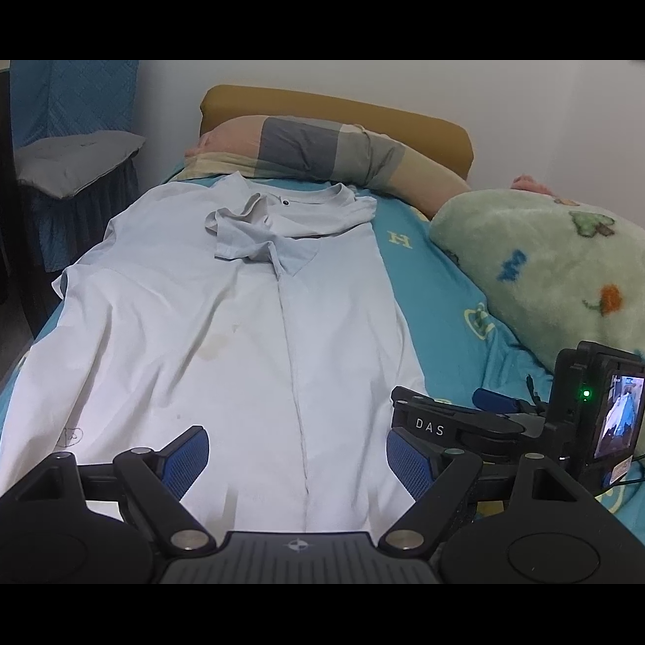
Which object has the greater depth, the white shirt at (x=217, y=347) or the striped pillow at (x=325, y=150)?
striped pillow
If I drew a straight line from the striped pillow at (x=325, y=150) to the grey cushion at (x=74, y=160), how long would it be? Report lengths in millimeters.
586
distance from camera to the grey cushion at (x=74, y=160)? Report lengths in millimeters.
652
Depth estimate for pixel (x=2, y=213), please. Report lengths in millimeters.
530
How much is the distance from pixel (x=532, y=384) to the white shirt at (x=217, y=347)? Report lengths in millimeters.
374
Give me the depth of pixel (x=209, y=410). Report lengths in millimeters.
258
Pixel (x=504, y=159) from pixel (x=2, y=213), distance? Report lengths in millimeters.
1503
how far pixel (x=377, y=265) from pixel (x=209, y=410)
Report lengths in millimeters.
295
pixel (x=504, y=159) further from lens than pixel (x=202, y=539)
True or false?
True
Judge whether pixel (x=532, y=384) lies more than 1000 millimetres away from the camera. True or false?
False
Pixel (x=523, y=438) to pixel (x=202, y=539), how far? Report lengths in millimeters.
186
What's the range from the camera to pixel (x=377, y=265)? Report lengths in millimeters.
468
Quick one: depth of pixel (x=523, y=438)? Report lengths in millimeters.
179
